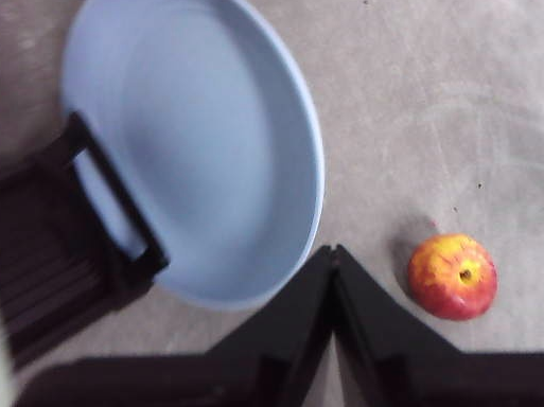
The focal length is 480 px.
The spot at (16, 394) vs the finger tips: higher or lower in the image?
lower

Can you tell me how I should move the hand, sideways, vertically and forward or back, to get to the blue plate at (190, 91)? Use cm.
8.8 to the left / 0.8 up / 19.0 forward

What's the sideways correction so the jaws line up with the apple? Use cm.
10.0 to the right

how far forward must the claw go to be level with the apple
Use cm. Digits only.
24.1

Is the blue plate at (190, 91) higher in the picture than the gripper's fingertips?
yes

